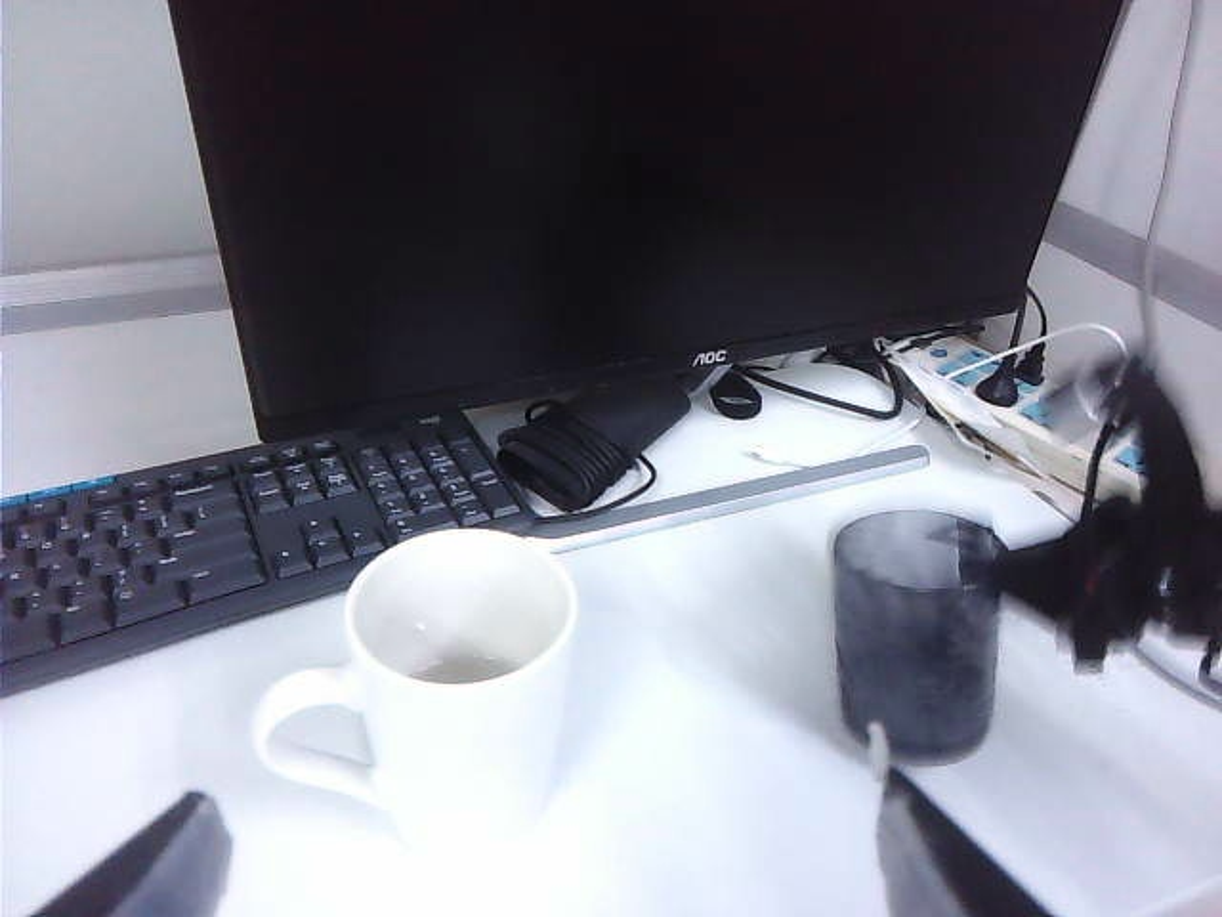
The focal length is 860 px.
[request] If I want a cropped picture showing the black cup at (944,669) without the white cup at (461,619), should I cut from the left or right side?
(A) right (B) left
[reply] B
[request] Looking at a see-through print of this image from the printed side, is the black cup at (944,669) to the left or right of the white cup at (461,619)?
(A) left (B) right
[reply] B
